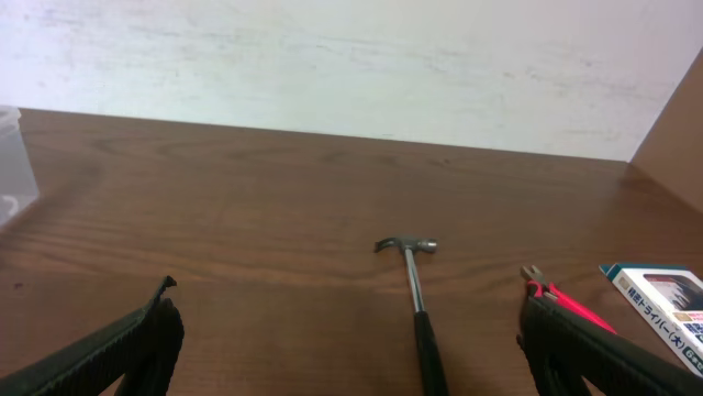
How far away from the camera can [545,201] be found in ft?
1.632

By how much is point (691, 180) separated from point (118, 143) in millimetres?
863

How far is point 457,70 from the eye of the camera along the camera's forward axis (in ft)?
1.827

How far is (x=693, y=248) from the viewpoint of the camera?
439mm

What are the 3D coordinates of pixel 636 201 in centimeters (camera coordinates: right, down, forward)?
(42.9, 0.8, 52.5)

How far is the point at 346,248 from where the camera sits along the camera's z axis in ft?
1.228

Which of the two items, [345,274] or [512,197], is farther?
[512,197]

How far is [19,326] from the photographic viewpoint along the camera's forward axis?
10.37 inches

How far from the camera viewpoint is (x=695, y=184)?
535mm

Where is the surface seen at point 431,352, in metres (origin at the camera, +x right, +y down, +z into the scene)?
(0.063, 0.118, 0.269)

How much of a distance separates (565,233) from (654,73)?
1.171 feet

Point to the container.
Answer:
[11, 165]

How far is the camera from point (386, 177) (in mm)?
509

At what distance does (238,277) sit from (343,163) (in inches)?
10.14

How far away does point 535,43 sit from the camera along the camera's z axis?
53.8 centimetres

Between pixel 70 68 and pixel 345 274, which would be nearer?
pixel 345 274

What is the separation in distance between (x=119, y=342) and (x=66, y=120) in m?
0.653

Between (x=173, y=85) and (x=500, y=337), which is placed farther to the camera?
(x=173, y=85)

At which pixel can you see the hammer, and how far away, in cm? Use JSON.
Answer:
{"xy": [417, 297], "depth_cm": 32.0}
